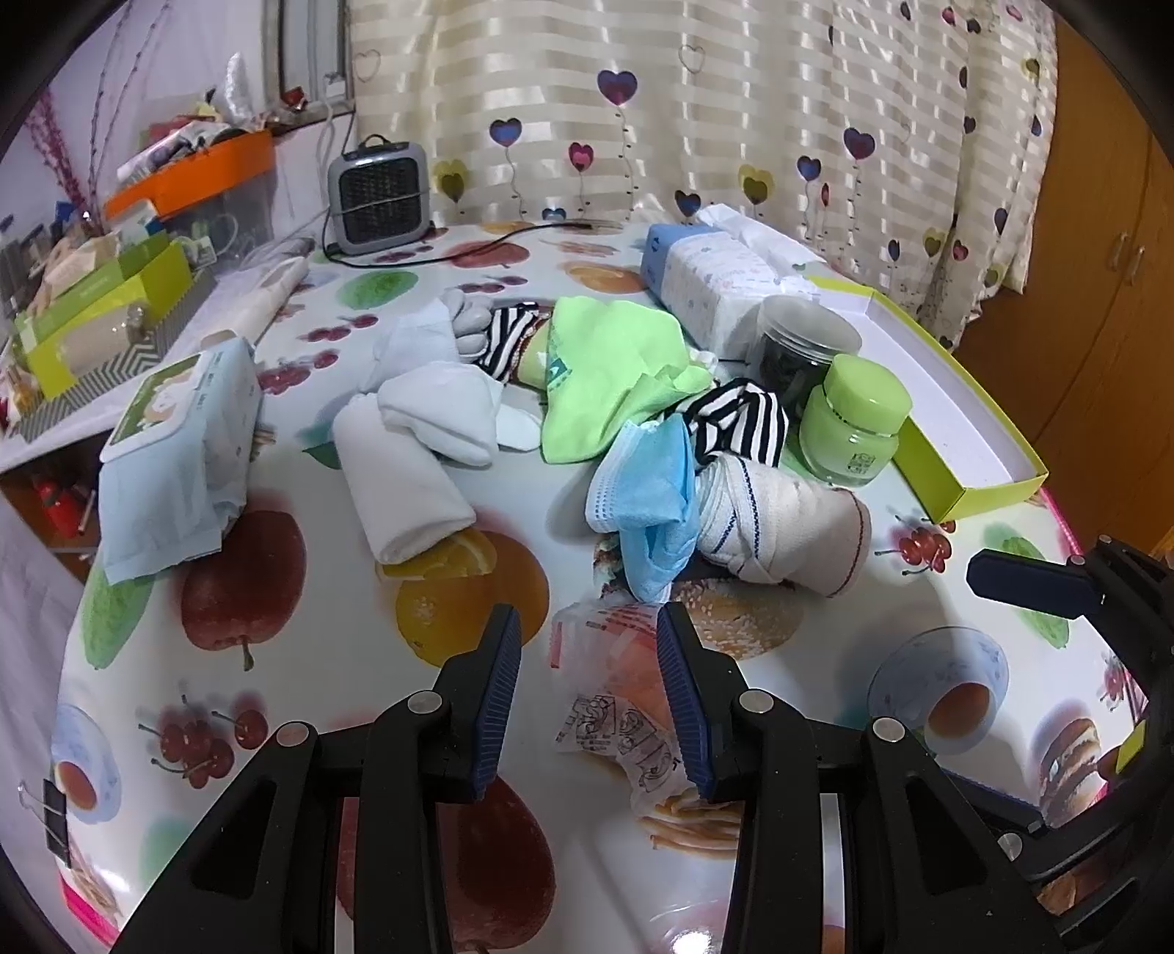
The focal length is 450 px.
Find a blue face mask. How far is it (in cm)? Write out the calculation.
Pixel: (646, 484)
Opposite edges: (586, 517), (699, 506)
Span in pixels = sqrt((699 - 586)**2 + (517 - 506)**2) = 114 px
Real span ~ 3.7 cm
Depth = focal length * real span / span in pixels = 450 * 3.7 / 114 = 14.6 cm
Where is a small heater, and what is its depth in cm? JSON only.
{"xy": [378, 194], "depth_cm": 38.8}
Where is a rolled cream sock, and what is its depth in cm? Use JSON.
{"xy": [793, 528], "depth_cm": 16.1}
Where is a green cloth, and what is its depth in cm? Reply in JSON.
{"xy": [610, 367], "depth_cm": 22.5}
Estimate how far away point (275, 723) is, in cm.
13.2
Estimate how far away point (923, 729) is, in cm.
13.9
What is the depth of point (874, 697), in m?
0.152
